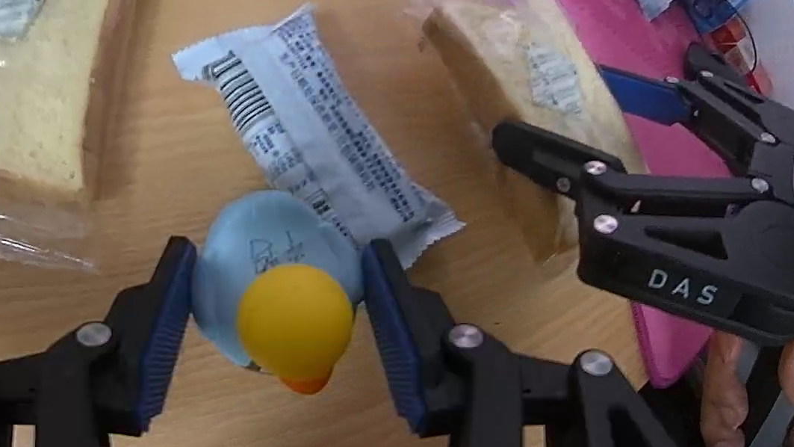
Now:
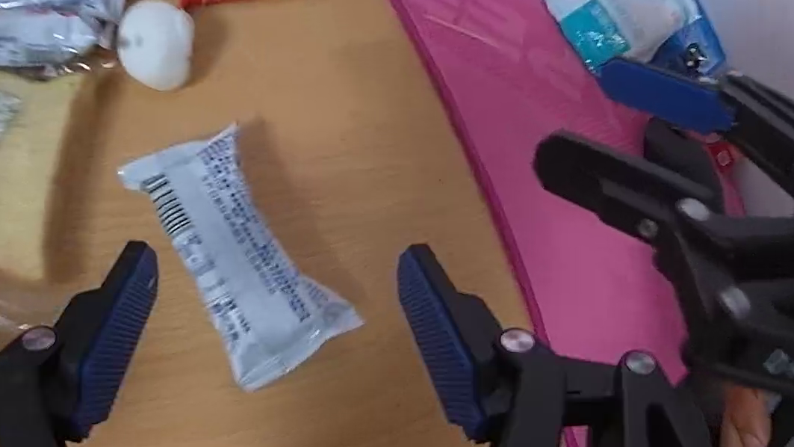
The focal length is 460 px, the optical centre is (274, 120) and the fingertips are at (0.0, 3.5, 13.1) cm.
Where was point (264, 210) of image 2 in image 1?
[354, 93]
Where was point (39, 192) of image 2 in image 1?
[75, 88]
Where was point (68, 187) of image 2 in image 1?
[108, 86]
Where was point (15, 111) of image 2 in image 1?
[42, 0]
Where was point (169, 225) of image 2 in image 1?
[243, 114]
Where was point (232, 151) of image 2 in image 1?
[313, 27]
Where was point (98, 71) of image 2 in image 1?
out of view
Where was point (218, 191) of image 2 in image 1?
[301, 71]
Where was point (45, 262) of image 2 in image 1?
[85, 171]
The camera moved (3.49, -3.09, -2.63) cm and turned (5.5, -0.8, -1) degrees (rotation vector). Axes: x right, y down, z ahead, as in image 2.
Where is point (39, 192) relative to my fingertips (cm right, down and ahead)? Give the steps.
Match in image 1: (75, 88)
Lens distortion: too large to triangulate
Depth ≈ 18.5 cm
Right of the camera ≈ -10.5 cm
Down from the camera ≈ 3.2 cm
Offset = (right, down, depth) − fingertips = (-10.5, 3.2, 18.5) − (0.0, 3.5, 13.1) = (-10.5, -0.3, 5.4) cm
If I closed now, would that point be between the fingertips? no
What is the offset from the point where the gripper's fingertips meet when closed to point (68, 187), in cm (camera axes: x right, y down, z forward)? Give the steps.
Match in image 1: (108, 86)
Lens distortion: too large to triangulate
Depth ≈ 20.1 cm
Right of the camera ≈ -9.8 cm
Down from the camera ≈ 3.2 cm
Offset = (right, down, depth) − fingertips = (-9.8, 3.2, 20.1) − (0.0, 3.5, 13.1) = (-9.8, -0.3, 7.0) cm
If I closed now, would that point be between the fingertips? no
